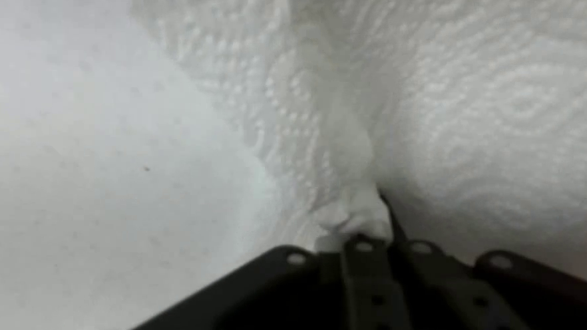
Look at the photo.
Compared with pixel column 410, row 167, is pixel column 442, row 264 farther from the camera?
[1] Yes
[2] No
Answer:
2
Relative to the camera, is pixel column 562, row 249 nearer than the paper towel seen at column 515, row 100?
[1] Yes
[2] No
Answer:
2
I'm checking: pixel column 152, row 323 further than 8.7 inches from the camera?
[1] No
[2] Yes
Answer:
1
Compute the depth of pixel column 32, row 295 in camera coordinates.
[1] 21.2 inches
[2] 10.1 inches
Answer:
2
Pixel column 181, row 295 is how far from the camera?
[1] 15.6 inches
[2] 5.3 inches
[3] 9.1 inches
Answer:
3
